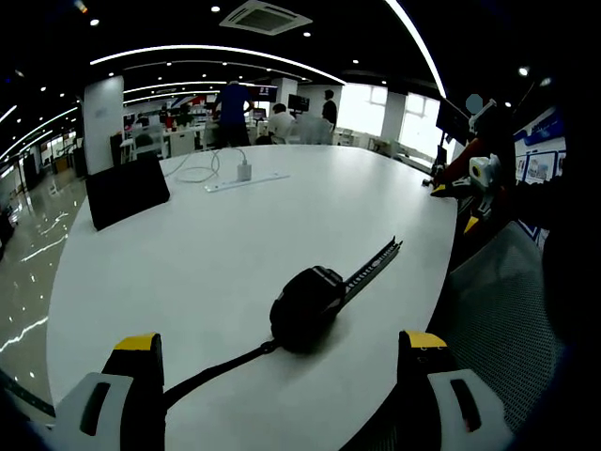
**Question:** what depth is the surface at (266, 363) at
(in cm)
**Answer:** Approx. 18.6 cm.

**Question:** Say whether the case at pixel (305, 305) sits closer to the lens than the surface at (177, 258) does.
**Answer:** Yep.

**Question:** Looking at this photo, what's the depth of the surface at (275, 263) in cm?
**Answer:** Approx. 32.1 cm.

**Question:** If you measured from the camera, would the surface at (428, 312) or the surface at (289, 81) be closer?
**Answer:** The surface at (428, 312).

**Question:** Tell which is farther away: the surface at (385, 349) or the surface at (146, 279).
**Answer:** The surface at (146, 279).

